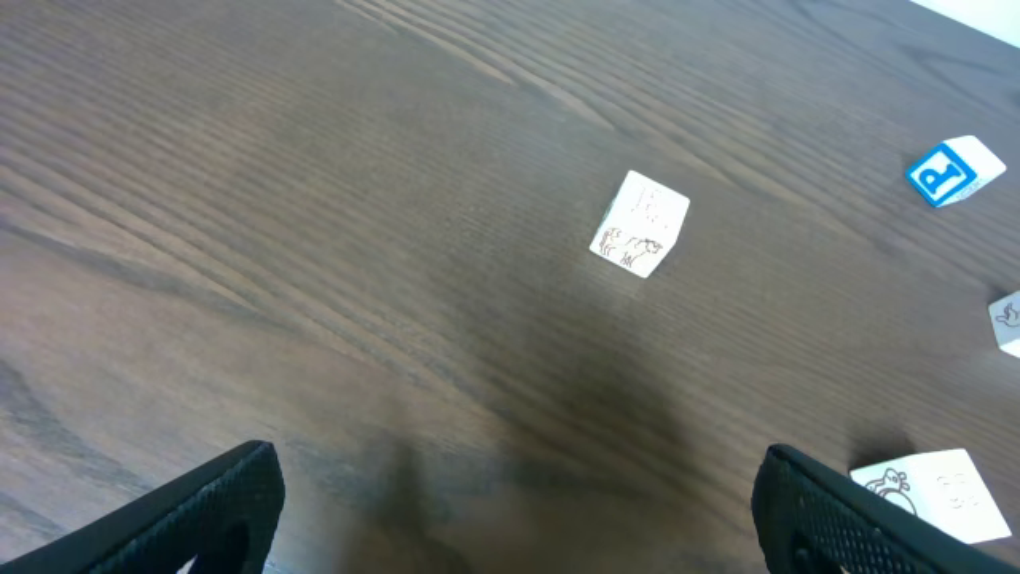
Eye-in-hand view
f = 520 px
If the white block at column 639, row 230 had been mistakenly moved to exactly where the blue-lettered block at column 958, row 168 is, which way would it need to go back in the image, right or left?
left
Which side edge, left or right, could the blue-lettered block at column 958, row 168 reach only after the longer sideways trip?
left
